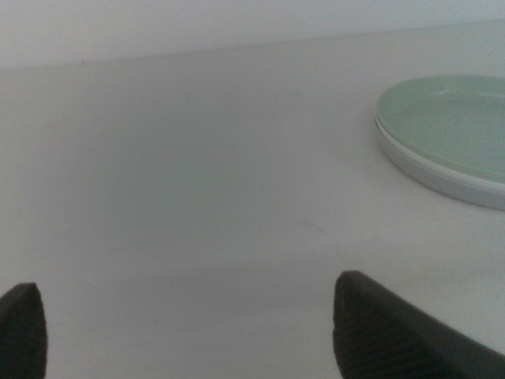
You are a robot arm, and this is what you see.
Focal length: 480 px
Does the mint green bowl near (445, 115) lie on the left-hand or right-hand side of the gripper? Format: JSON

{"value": "right"}

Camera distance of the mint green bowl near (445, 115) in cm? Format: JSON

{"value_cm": 43.8}

